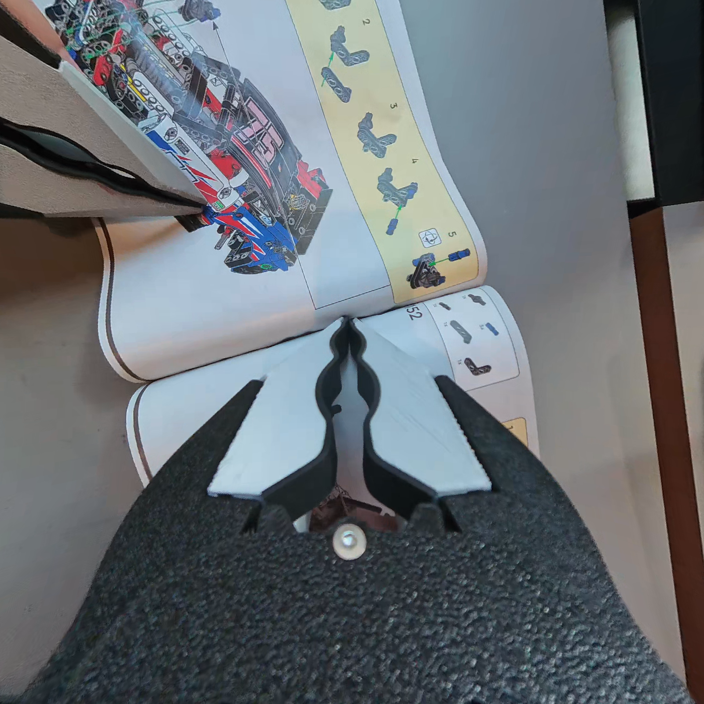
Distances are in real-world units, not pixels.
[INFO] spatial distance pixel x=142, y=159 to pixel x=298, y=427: 14 cm
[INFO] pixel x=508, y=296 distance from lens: 17 cm
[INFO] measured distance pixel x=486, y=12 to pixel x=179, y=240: 22 cm
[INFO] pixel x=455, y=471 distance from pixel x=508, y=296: 14 cm
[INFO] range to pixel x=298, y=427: 8 cm
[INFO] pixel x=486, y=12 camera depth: 17 cm
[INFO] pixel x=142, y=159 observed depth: 13 cm
